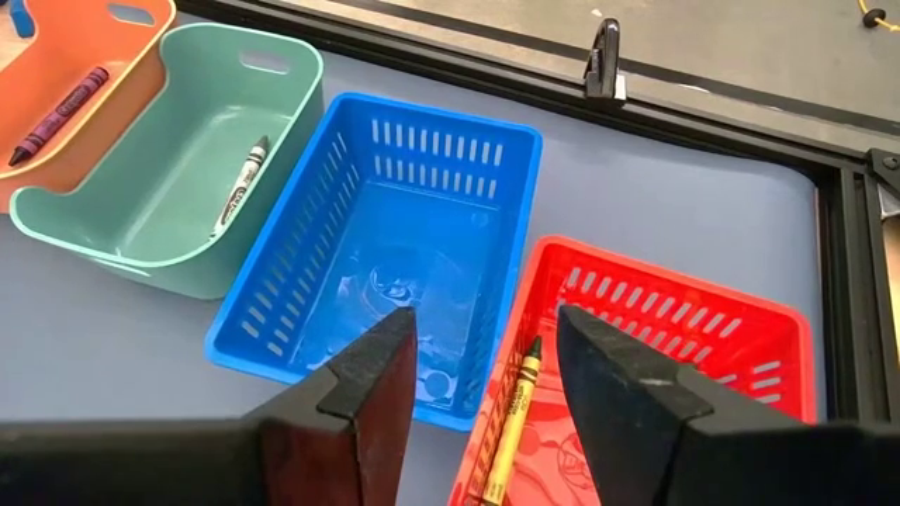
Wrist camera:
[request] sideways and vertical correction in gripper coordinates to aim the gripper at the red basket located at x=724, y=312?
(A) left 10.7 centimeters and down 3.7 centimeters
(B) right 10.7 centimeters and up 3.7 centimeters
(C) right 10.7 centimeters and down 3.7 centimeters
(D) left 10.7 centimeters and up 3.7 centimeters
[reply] (C)
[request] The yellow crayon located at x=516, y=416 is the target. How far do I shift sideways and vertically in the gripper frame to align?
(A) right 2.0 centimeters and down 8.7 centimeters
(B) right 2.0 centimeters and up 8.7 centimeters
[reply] (A)
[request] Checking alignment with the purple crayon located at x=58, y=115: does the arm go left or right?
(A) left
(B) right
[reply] (A)
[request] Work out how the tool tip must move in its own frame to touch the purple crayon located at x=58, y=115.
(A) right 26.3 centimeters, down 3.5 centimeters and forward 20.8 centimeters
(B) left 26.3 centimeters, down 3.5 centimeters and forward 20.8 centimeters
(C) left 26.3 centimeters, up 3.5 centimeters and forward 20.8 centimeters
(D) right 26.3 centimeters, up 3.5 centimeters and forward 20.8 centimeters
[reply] (C)
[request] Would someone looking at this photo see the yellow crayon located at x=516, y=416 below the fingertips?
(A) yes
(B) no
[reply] (A)
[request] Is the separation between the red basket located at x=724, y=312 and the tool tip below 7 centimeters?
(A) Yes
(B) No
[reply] (B)
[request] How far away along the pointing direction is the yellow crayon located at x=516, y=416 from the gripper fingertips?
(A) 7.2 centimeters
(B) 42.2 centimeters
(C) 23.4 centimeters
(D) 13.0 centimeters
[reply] (A)
